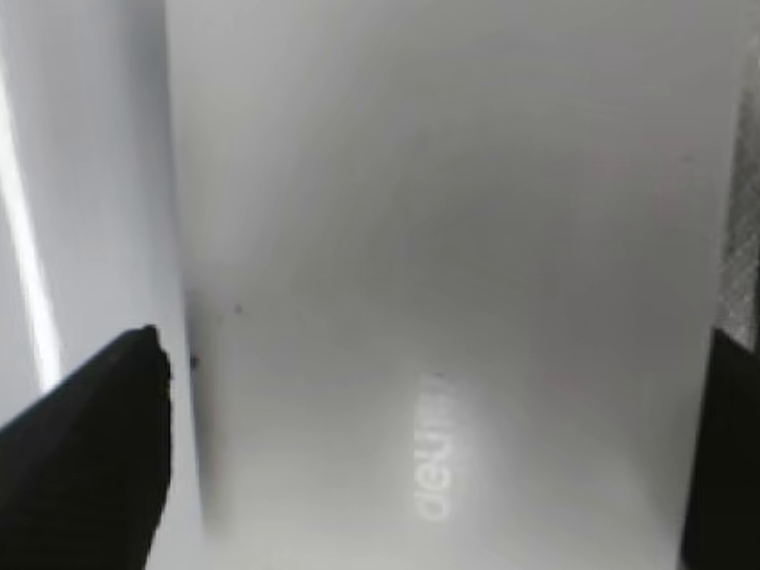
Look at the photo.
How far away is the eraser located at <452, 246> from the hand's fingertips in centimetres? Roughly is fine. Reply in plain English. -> Approximately 3 cm.
